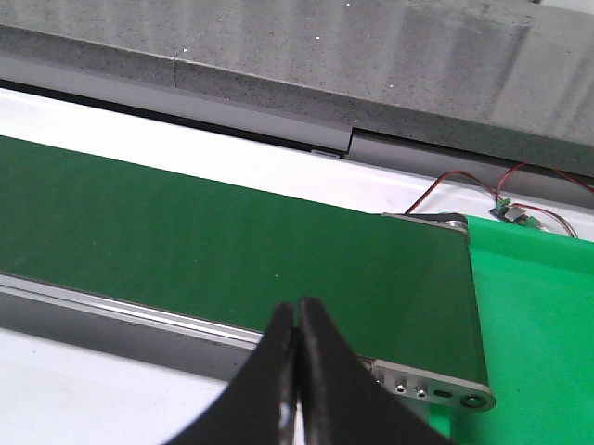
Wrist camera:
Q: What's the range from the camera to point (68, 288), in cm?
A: 32.1 centimeters
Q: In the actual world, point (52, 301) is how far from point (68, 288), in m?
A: 0.017 meters
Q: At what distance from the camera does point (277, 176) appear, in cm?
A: 54.6 centimeters
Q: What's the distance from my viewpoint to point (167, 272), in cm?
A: 33.9 centimeters
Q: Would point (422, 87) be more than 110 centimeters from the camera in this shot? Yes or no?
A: no
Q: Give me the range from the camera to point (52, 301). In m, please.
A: 0.324 meters
